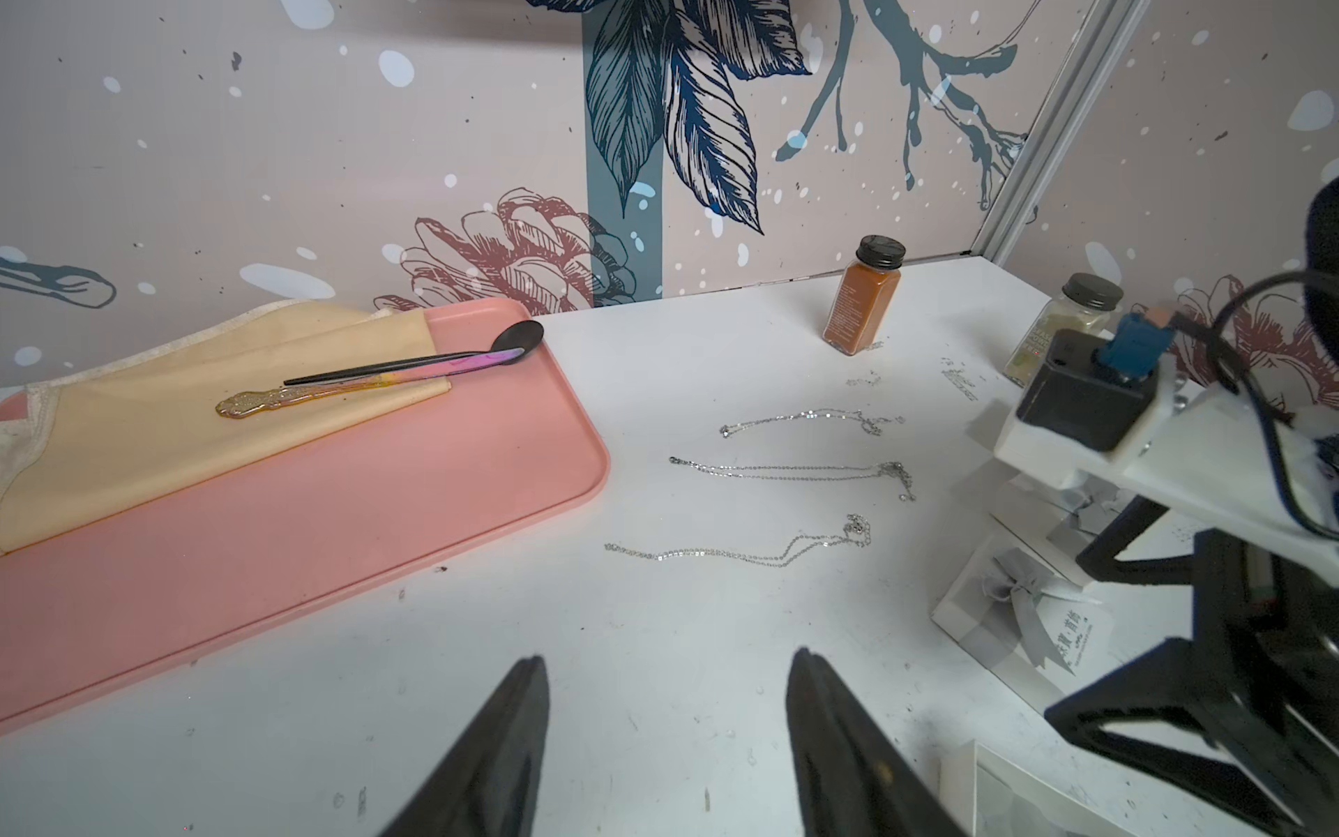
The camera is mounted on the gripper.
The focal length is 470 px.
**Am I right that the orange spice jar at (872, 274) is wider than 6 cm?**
Nope

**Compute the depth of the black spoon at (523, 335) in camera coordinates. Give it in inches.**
About 17.3 in

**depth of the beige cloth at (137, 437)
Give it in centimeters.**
About 32.5 cm

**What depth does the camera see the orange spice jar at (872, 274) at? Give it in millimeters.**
About 447 mm

